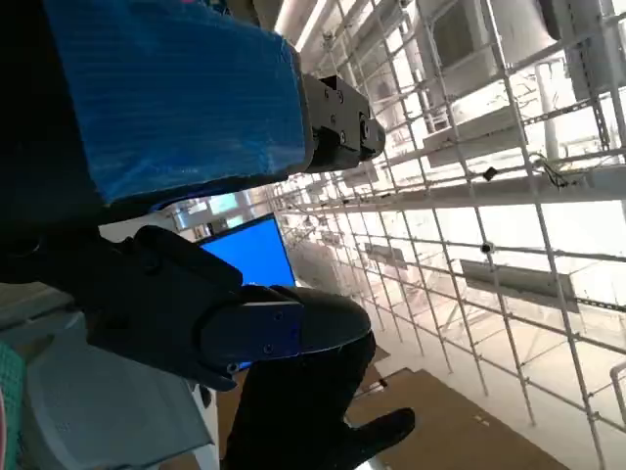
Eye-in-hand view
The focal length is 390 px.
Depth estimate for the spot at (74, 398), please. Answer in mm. ~962 millimetres
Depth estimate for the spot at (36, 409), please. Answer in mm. ~950 millimetres
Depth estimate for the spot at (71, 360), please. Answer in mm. ~965 millimetres
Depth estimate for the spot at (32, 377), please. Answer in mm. ~950 millimetres
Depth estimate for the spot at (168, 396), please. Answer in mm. ~992 millimetres
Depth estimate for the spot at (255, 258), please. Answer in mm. ~1351 millimetres
